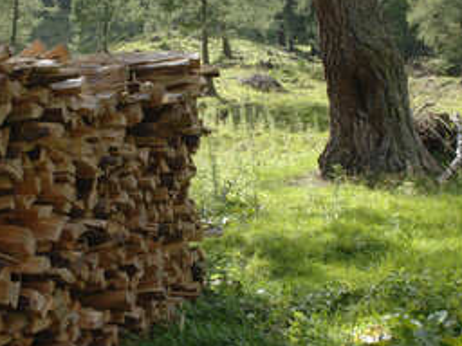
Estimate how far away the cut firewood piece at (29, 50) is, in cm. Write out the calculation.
Endpoints: (20, 57), (42, 40)
Actual size: about 15.3 cm
Size in pixels = sqrt((42 - 20)^2 + (57 - 40)^2) = 28 px
Focal length: about 600 px
Depth = focal length * actual size / size in pixels = 600 * 15.3 / 28 = 327.9 cm
